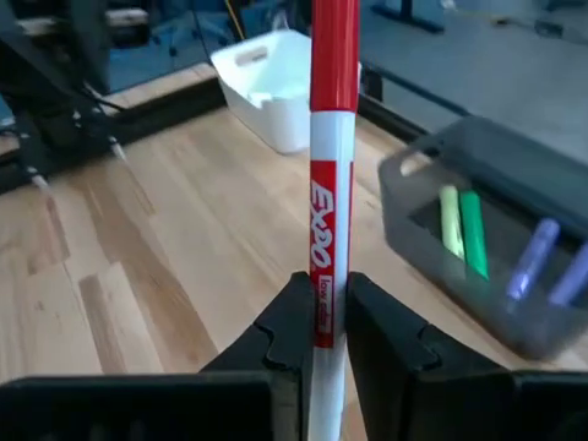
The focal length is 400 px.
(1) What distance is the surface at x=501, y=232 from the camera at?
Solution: about 38.4 cm
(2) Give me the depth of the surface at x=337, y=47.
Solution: about 9.4 cm
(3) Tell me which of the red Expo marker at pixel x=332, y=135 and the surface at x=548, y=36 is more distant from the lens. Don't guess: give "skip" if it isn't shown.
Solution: the surface at x=548, y=36
